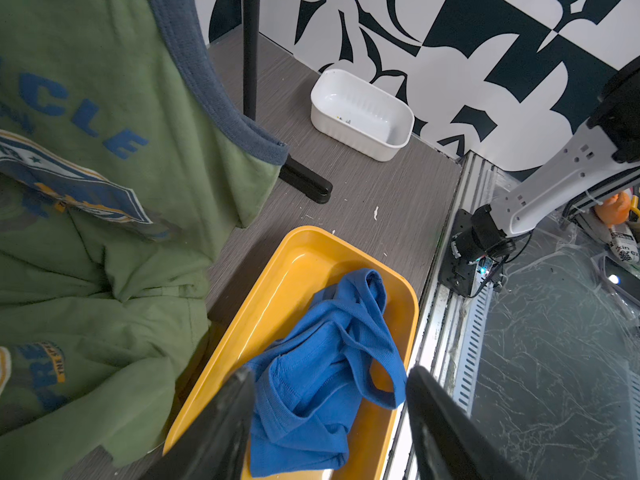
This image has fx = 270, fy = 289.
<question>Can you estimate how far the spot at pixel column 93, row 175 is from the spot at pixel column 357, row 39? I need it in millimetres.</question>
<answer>Approximately 691 millimetres.</answer>
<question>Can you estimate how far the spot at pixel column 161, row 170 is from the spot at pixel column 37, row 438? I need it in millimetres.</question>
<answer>Approximately 165 millimetres.</answer>
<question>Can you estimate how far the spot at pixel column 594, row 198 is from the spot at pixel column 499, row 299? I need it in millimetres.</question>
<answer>Approximately 381 millimetres.</answer>
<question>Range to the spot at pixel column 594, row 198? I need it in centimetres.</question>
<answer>Roughly 64.9 centimetres.</answer>
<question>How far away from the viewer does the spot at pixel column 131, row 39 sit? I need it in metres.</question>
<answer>The depth is 0.130 metres.</answer>
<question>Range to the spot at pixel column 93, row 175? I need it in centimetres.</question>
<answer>Looks like 21.1 centimetres.</answer>
